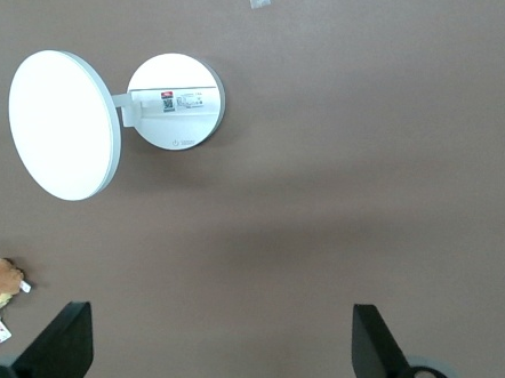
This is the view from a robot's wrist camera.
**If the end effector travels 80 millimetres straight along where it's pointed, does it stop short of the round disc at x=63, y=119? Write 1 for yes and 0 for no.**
1

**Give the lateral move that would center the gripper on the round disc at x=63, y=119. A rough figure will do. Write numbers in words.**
left one hundred thirty-three millimetres

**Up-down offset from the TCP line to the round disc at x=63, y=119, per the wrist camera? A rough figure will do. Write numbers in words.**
up sixty-eight millimetres

